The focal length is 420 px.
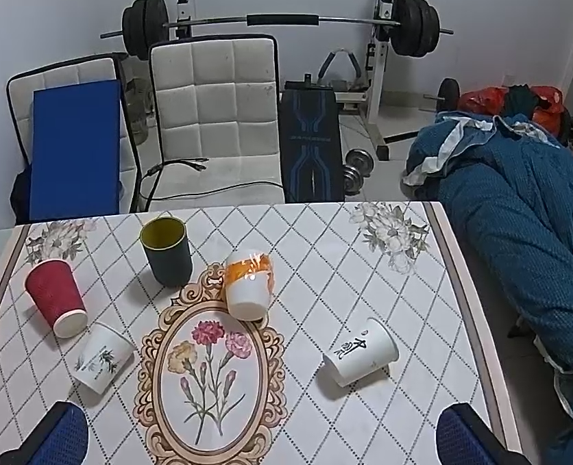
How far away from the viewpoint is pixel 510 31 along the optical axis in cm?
223.4

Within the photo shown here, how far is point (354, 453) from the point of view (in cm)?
50.5

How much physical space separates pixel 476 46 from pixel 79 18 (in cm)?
228.5

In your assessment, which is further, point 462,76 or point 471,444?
point 462,76

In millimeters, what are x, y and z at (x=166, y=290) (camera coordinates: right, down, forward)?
(-201, 95, 683)

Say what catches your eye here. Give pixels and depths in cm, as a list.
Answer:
- white floral cup (104, 357): 53.1 cm
- orange-and-white cup (249, 282): 61.7 cm
- red paper cup (55, 297): 58.4 cm
- dark green cup (165, 250): 60.8 cm

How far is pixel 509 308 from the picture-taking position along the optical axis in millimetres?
1536

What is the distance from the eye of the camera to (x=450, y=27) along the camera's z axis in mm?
2237

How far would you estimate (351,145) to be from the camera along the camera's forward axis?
89.35 inches

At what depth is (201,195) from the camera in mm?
1325

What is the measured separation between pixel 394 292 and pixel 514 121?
1.734 meters

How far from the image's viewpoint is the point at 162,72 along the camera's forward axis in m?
1.246

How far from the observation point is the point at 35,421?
506 mm

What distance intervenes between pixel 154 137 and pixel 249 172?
0.953 m

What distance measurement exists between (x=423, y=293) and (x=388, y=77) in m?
2.157

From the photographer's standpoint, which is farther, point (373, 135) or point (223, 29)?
point (373, 135)

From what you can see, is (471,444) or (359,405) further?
(359,405)

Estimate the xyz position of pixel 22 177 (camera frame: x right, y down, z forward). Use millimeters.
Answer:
(-910, -218, 1263)
